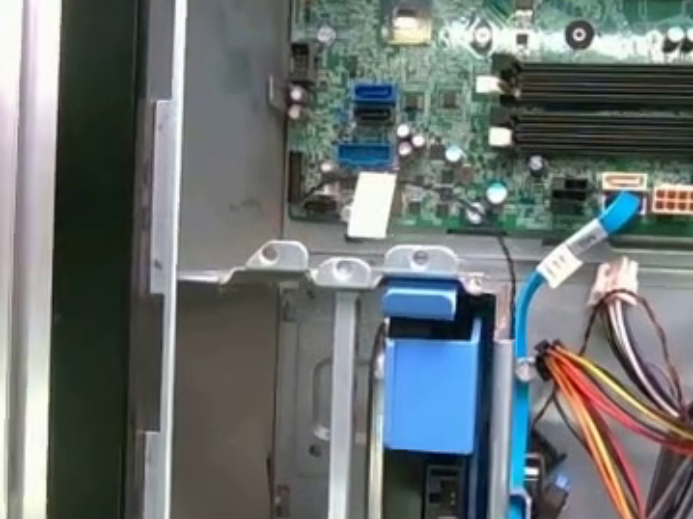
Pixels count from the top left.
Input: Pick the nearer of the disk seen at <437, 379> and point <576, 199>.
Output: The disk seen at <437, 379>, it seems.
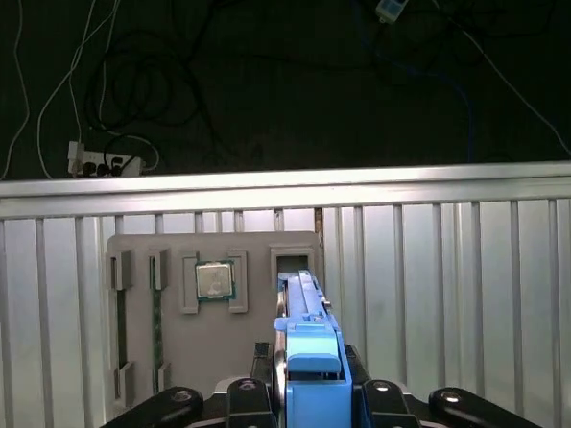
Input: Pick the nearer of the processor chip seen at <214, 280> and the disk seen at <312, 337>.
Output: The disk, it seems.
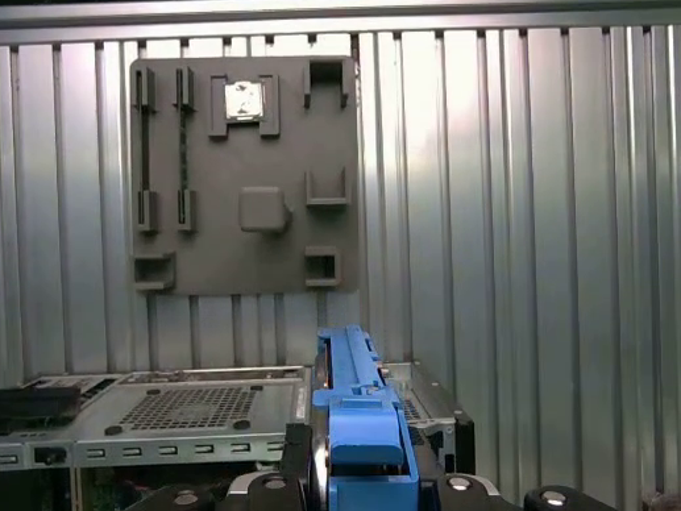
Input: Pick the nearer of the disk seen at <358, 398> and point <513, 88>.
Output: The disk seen at <358, 398>, it seems.
